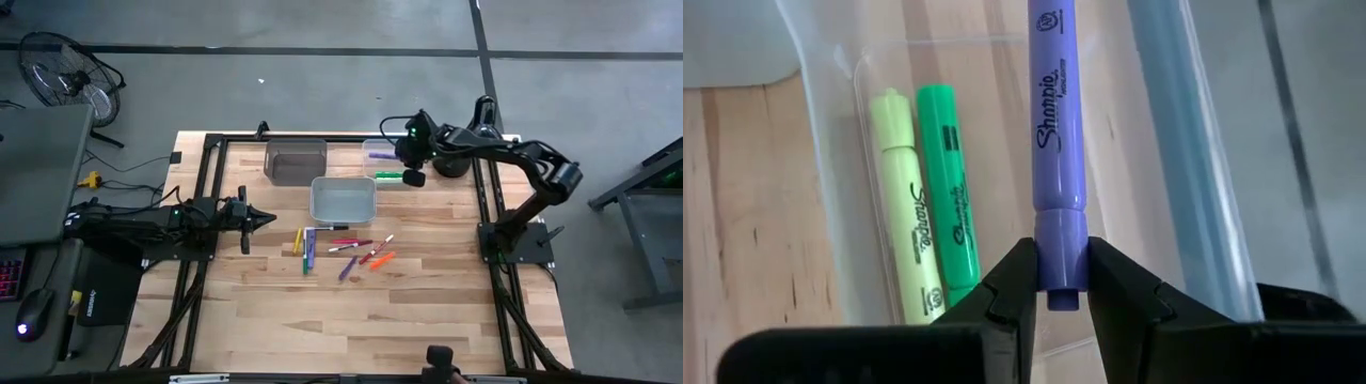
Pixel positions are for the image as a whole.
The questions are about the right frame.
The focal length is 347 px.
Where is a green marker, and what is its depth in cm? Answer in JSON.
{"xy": [950, 203], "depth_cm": 15.5}
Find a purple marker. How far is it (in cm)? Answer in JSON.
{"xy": [1059, 127], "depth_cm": 10.5}
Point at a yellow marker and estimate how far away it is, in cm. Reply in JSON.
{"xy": [910, 231], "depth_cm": 15.1}
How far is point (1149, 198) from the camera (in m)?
0.206
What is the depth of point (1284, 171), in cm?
131.0
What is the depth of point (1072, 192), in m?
0.102
